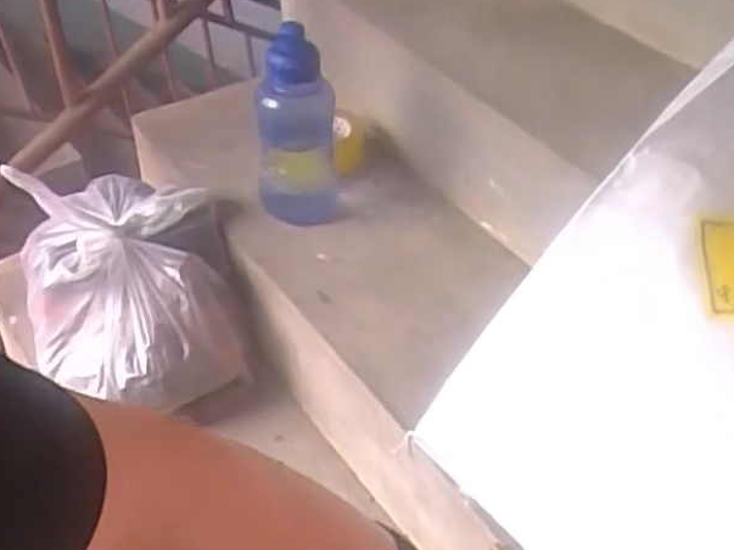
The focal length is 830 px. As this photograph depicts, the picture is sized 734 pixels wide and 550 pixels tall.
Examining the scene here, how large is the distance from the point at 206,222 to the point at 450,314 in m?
0.36

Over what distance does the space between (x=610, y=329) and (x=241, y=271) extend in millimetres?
554

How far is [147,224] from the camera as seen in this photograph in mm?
1094

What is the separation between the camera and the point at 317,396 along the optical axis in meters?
1.06

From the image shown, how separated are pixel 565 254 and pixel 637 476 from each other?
22.1 cm

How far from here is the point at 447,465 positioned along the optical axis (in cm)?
85.2

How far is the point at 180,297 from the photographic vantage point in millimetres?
1056

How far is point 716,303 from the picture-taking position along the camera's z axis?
0.75m

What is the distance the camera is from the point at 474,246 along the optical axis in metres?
1.13

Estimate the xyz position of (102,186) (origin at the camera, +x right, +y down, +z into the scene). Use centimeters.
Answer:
(-35.0, -11.7, 110.9)

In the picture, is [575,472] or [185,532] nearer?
[185,532]

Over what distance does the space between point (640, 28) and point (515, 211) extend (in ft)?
0.95

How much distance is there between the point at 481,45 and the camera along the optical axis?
117.7cm

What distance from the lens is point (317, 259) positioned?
43.78 inches

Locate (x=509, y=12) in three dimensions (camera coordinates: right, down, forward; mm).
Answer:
(204, -376, 1194)

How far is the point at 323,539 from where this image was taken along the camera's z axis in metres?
0.34

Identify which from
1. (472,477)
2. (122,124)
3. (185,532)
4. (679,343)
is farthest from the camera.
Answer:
(122,124)

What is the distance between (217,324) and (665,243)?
56.9 cm

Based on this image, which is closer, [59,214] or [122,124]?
[59,214]

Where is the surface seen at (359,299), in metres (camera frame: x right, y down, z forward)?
(-0.009, 0.032, 1.048)

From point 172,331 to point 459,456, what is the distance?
16.28 inches

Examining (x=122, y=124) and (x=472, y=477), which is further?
(x=122, y=124)

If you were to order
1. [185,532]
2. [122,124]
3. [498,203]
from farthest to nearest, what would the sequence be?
1. [122,124]
2. [498,203]
3. [185,532]
